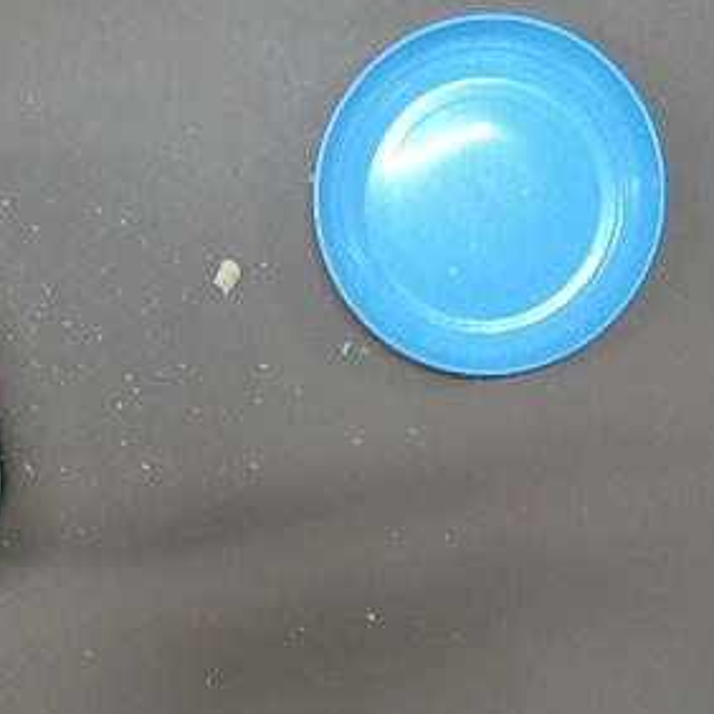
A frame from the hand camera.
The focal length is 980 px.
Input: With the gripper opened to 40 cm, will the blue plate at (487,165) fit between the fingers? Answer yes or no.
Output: yes
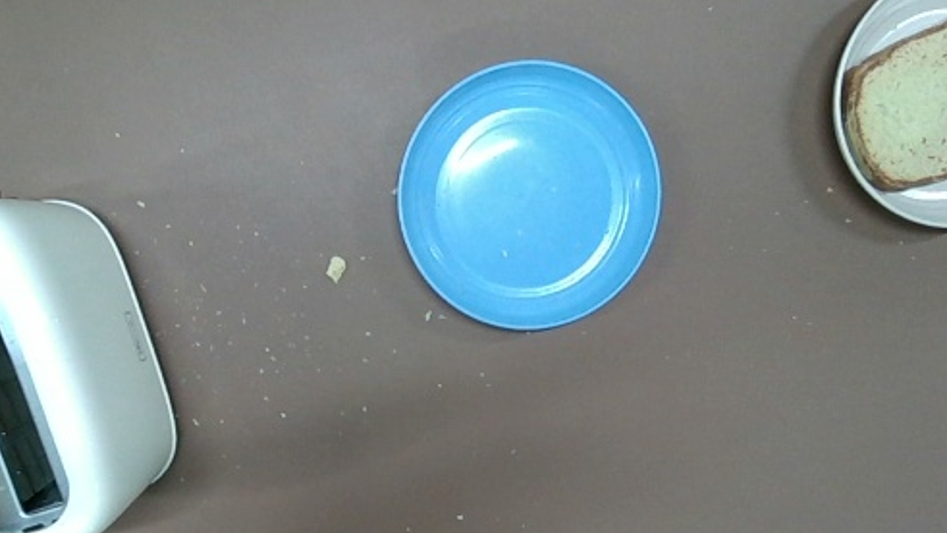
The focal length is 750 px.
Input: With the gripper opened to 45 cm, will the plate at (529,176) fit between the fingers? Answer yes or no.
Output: yes
